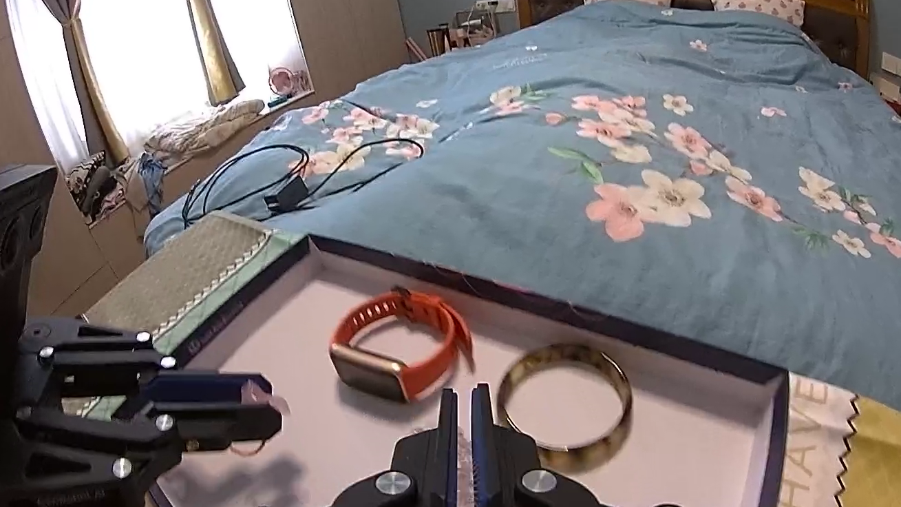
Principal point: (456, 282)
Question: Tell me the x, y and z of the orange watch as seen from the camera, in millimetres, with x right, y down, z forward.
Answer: [-37, 36, 190]

